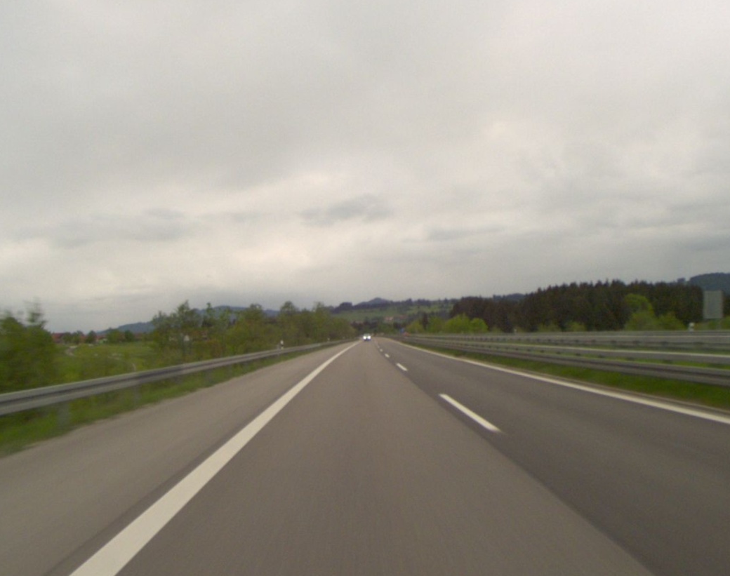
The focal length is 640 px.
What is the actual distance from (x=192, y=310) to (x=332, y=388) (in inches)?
1670

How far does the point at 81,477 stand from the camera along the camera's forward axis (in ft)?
25.3

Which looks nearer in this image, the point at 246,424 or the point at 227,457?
the point at 227,457

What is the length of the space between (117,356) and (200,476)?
28.6m

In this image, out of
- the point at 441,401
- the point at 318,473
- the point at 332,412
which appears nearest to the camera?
the point at 318,473

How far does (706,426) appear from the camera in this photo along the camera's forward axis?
10734 millimetres

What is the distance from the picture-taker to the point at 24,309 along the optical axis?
23.8 m

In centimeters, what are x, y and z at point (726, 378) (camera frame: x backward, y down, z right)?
(-1193, 170, 664)

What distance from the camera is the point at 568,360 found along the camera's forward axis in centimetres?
2077

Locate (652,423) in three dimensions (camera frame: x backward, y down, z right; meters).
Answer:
(-11.17, 2.38, 4.98)

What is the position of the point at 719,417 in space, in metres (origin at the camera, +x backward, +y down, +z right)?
(-11.30, 2.30, 6.20)

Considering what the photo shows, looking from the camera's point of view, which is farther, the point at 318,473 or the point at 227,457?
the point at 227,457

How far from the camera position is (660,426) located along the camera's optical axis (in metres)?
10.9

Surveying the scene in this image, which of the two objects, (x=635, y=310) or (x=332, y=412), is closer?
(x=332, y=412)

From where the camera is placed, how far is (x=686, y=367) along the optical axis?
636 inches

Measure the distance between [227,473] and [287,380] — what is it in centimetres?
1570

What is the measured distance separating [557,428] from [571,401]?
4395 mm

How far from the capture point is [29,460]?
8848 millimetres

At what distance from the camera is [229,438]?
10.3 meters

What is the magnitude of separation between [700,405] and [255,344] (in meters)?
56.2

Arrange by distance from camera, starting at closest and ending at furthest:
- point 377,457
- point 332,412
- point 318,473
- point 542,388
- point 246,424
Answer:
point 318,473, point 377,457, point 246,424, point 332,412, point 542,388

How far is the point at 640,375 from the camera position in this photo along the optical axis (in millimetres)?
15555

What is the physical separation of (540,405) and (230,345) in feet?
165
